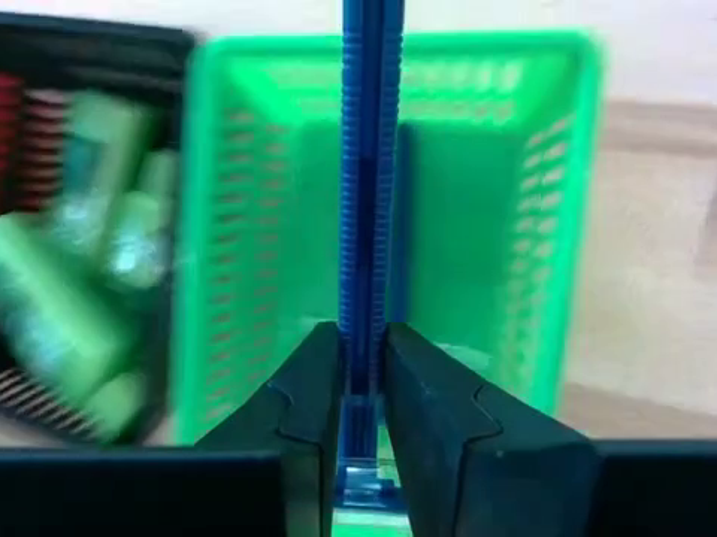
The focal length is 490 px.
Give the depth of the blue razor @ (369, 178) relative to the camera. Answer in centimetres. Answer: 8.4 centimetres
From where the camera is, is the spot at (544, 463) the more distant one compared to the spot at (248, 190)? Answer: no
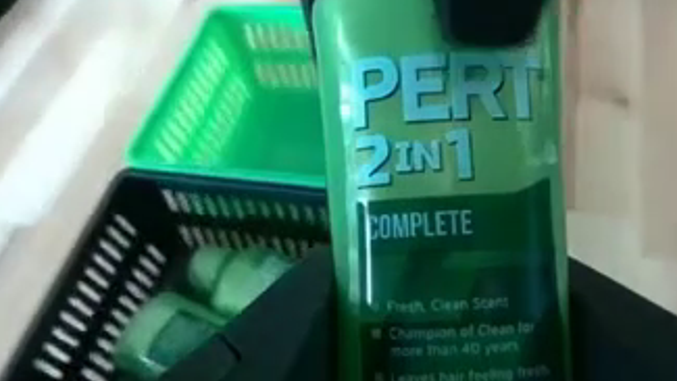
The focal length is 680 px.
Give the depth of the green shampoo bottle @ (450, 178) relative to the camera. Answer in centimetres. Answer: 8.4 centimetres
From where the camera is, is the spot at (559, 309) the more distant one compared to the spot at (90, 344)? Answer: no
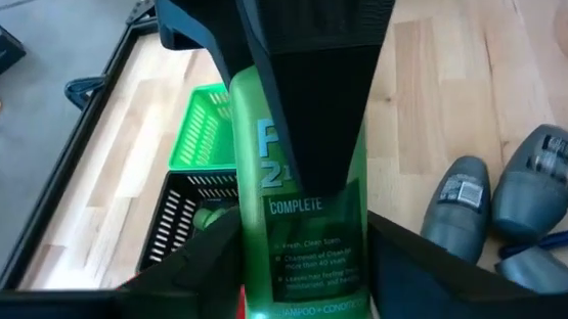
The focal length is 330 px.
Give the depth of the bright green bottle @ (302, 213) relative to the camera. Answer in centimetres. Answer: 8.5 centimetres
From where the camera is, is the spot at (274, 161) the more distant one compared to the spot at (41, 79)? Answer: no
